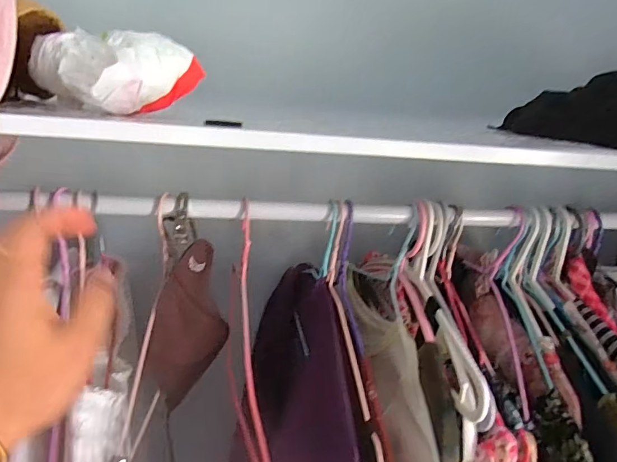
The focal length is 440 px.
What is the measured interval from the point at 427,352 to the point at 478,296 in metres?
0.192

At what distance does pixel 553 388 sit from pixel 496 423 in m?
0.114

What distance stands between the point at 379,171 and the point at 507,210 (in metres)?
0.349

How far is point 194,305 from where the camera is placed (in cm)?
50.3

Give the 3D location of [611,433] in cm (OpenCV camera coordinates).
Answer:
(29.4, 19.7, 42.4)

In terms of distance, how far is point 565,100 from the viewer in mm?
496

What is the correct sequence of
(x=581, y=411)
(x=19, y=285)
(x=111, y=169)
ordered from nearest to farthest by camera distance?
(x=19, y=285) → (x=581, y=411) → (x=111, y=169)

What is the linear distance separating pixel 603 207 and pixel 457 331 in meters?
0.393

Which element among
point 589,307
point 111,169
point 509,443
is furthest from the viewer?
point 111,169

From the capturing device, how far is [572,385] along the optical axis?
1.513 ft

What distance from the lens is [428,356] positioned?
1.465 feet

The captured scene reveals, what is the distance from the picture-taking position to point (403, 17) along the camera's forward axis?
1.269 meters

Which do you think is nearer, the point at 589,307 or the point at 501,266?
the point at 589,307

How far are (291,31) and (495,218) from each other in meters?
1.079

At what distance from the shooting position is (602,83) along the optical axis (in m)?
0.459

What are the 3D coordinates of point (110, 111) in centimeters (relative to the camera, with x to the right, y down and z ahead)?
(-16.2, -9.8, 35.8)

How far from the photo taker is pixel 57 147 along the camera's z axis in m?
0.599

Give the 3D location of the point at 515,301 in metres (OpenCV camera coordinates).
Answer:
(0.255, 0.087, 0.538)

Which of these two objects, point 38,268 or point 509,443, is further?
point 509,443

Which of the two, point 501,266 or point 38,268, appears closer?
point 38,268

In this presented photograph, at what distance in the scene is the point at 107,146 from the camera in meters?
0.622

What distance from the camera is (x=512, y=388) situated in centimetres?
51.9

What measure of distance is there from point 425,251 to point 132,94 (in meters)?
0.340
